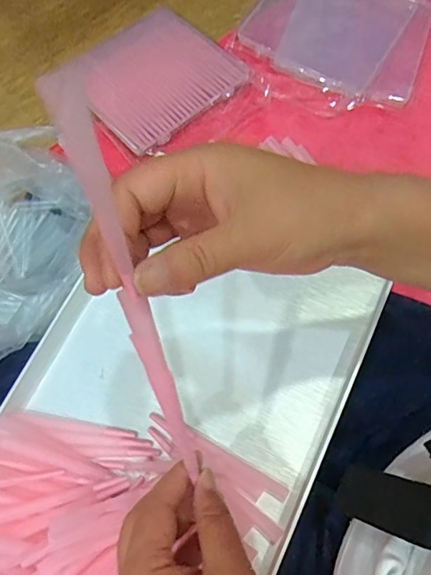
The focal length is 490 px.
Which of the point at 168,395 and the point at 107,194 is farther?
the point at 168,395

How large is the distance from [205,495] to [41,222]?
348 millimetres

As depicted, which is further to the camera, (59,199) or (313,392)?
(59,199)

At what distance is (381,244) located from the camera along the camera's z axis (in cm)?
25.4

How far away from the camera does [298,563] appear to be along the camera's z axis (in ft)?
1.16

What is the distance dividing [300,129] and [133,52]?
266 millimetres

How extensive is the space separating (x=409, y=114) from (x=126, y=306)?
60.8 centimetres

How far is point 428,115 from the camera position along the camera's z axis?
2.268 feet

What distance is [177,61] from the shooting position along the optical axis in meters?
0.70

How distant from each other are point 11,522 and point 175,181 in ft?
0.98

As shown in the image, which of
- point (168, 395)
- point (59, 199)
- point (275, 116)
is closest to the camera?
point (168, 395)

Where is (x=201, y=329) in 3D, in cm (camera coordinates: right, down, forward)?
(-1.3, 3.7, 43.6)

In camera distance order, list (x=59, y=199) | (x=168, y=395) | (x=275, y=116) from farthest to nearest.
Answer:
(x=275, y=116), (x=59, y=199), (x=168, y=395)

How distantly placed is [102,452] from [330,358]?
0.20m

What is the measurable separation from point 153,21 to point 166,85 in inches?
4.98

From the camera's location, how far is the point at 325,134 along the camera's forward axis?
2.225ft

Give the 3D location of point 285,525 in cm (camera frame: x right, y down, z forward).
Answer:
(5.2, 17.7, 36.4)

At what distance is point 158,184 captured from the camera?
0.23 meters

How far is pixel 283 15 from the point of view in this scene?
734mm

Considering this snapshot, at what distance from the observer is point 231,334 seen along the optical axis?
43.2 cm

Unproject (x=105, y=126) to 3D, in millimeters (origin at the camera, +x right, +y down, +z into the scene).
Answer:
(-148, -215, 663)

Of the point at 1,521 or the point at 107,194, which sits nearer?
the point at 107,194

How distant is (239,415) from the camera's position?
403mm
